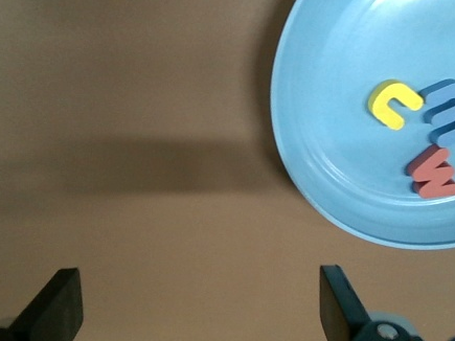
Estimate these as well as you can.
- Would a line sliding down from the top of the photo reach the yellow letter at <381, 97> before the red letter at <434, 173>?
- yes
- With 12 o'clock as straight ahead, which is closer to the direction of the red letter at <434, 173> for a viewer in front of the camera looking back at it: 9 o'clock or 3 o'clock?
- 9 o'clock
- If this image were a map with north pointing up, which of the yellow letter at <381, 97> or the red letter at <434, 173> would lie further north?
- the yellow letter
